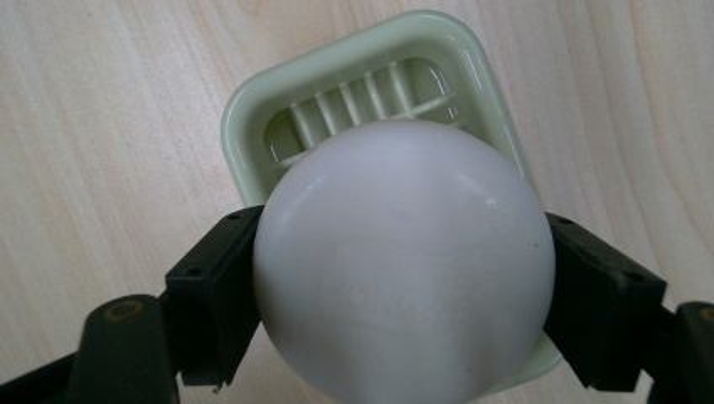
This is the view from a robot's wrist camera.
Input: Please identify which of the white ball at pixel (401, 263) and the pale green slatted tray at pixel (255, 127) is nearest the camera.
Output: white ball
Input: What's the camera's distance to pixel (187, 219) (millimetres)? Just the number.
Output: 147
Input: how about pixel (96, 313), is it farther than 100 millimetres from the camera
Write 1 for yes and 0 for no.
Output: 0
